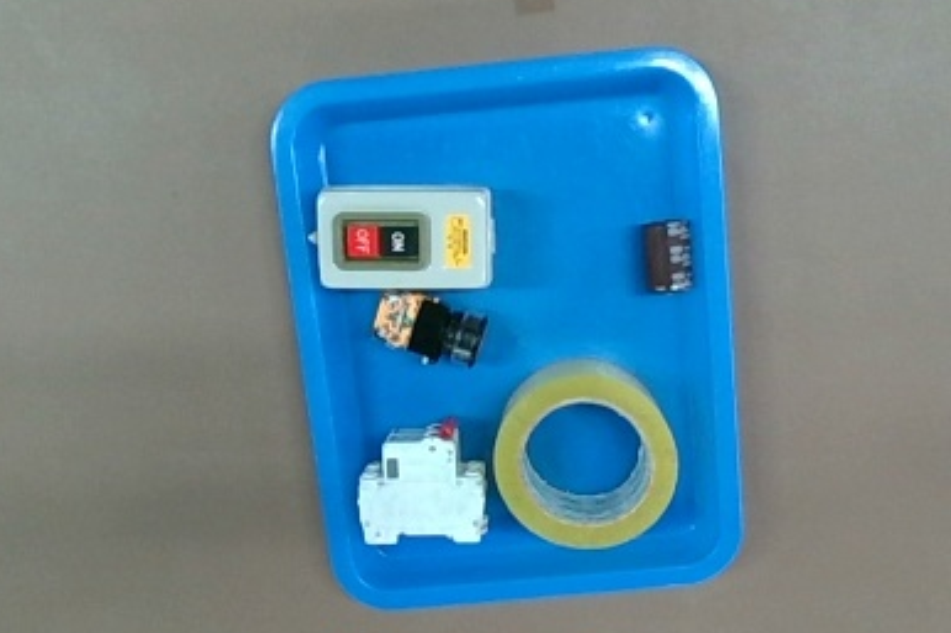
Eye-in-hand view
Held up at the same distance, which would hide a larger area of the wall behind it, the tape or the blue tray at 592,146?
the blue tray
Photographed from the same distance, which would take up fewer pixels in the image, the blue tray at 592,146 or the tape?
the tape
